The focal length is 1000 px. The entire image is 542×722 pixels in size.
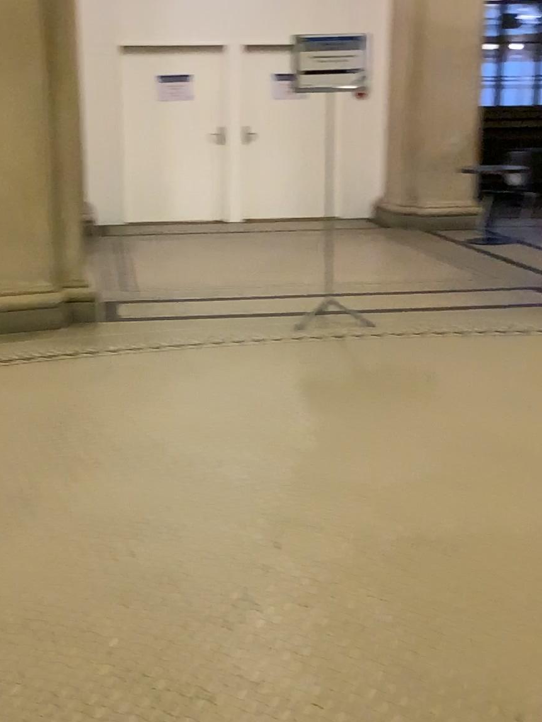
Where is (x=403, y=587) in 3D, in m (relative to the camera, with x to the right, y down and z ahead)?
(0.38, 0.65, 2.90)

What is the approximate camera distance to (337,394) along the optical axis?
467cm

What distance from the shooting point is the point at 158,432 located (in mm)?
4193

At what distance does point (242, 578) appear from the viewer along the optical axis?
2937mm

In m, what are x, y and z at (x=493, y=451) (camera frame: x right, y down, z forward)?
(0.87, 0.35, 4.00)

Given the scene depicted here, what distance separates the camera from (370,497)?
3.53 meters

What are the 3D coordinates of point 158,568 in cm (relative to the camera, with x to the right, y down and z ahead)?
(-34, 62, 298)

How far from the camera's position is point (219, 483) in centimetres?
365

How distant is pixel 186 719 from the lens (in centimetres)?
227

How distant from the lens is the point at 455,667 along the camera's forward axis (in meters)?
2.50

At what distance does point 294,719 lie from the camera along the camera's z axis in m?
2.28

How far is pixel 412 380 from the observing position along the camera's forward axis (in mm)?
4908
